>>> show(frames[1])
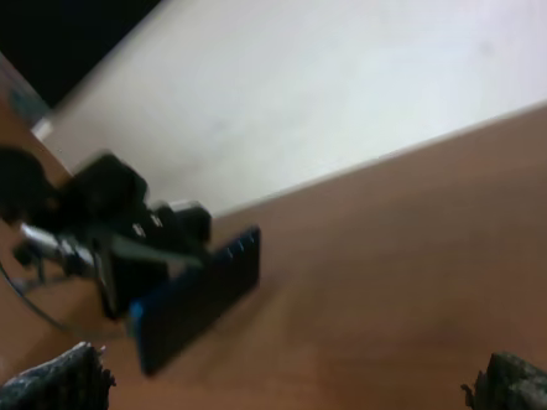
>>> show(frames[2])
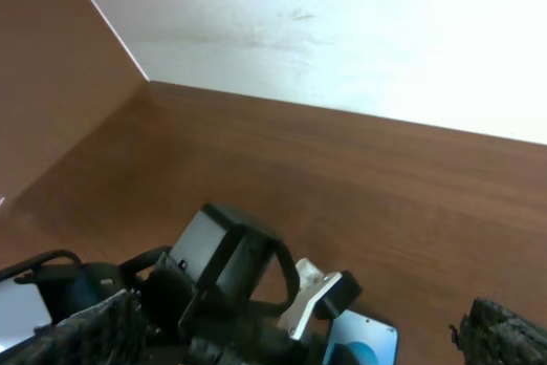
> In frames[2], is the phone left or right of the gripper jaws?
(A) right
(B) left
(A) right
